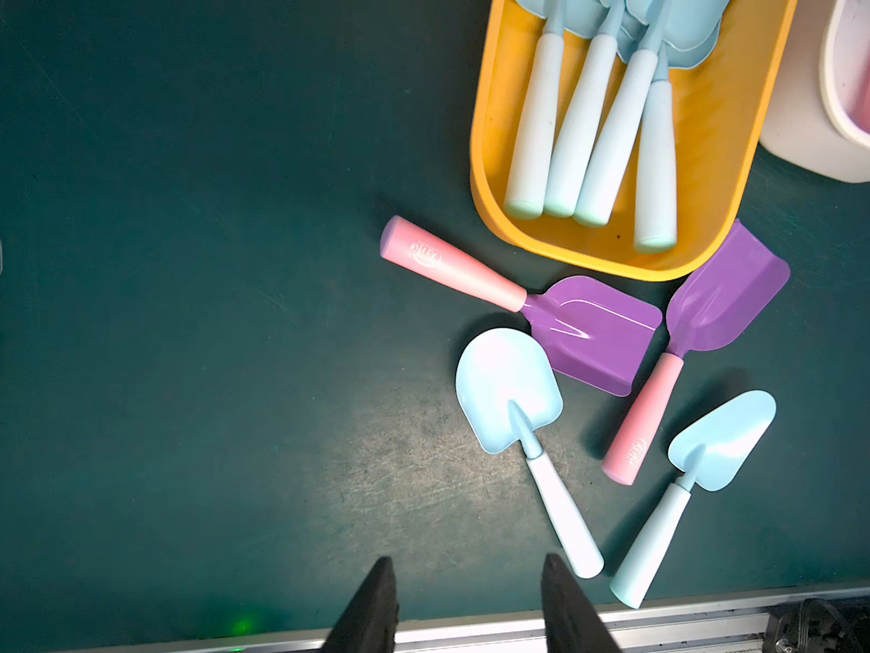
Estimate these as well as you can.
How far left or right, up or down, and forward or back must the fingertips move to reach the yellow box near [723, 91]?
Right 159 mm, up 117 mm, forward 209 mm.

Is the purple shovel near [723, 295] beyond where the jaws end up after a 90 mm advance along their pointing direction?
Yes.

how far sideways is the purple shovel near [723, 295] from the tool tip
Right 204 mm.

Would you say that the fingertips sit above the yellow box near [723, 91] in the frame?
No.

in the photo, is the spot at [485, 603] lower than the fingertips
Yes.

